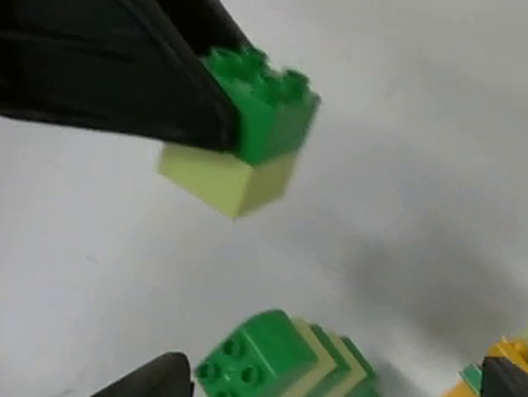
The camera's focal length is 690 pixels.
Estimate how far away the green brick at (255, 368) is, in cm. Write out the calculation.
Real size ≈ 3.3 cm
Edges: (229, 338), (279, 394)
Apparent size = √((279 - 229)² + (394 - 338)²) = 75 px
Distance = focal length × real size / apparent size = 690 × 3.3 / 75 = 30.4 cm
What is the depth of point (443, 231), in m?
0.424
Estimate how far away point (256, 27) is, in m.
0.523
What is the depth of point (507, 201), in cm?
41.2
